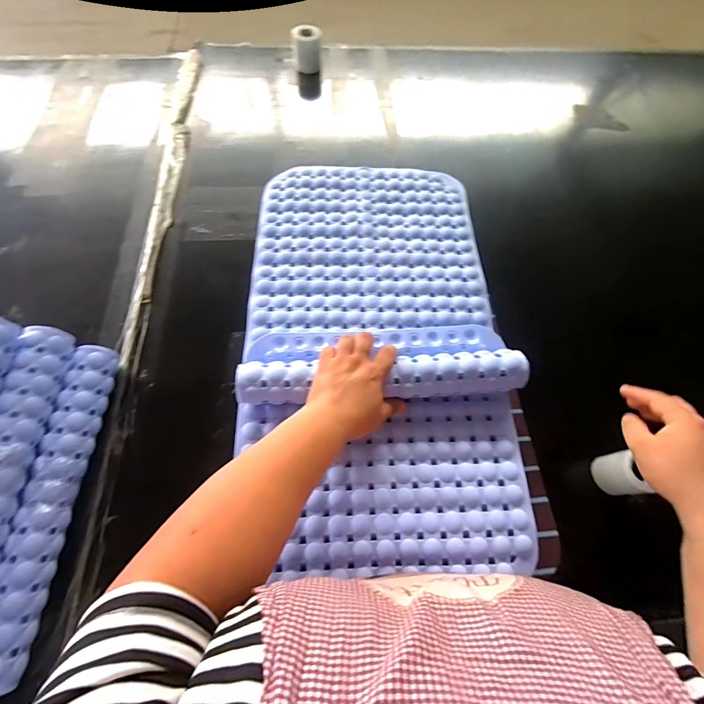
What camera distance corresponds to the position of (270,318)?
545mm

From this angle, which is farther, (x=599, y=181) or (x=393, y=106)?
(x=393, y=106)

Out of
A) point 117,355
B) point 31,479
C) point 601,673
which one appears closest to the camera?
point 601,673

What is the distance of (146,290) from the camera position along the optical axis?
23.53 inches

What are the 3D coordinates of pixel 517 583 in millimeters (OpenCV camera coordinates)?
(126, 176, 280)

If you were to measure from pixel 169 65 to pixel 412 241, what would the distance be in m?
0.798

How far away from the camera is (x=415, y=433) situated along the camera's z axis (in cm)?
48.5

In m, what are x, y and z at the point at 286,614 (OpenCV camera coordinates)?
(-0.040, 0.162, 0.227)

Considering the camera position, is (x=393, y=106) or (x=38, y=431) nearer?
(x=38, y=431)

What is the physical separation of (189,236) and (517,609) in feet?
2.236

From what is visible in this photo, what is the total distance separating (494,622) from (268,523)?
0.601ft

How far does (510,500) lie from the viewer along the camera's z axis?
455mm

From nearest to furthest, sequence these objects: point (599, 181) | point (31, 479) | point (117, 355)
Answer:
point (31, 479)
point (117, 355)
point (599, 181)

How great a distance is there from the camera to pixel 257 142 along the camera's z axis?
75.5 cm

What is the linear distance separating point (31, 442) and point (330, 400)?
1.186 feet

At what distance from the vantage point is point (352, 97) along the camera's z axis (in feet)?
2.757

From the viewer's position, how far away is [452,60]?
3.129 feet

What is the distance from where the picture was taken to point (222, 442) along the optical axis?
0.509 m

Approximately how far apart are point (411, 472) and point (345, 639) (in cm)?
25.9

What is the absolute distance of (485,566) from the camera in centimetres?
42.5

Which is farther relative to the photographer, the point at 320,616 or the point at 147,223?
the point at 147,223

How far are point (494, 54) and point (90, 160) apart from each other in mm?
1022

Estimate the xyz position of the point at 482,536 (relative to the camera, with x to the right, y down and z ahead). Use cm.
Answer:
(15.4, 21.8, 43.4)
